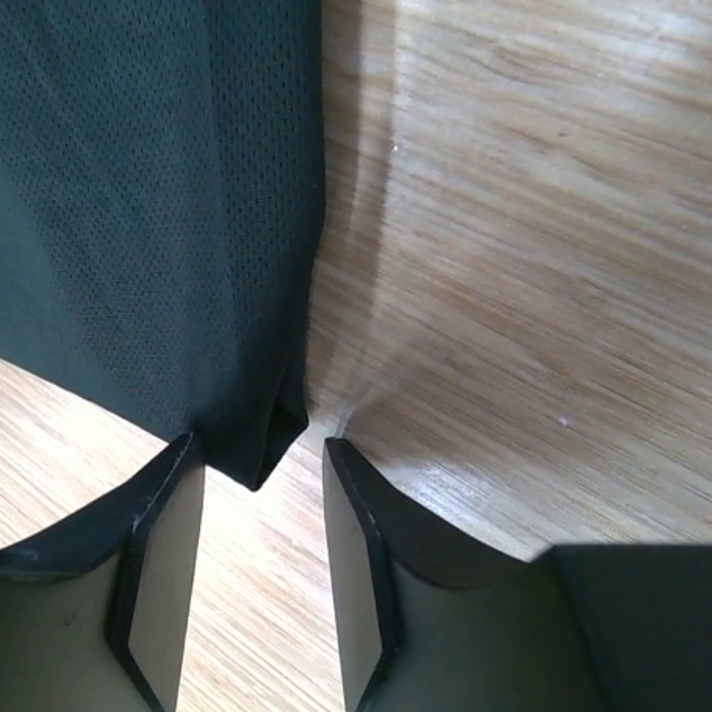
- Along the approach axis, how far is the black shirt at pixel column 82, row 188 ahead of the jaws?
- 1.5 inches
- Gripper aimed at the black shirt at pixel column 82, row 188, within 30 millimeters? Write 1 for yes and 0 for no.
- 0
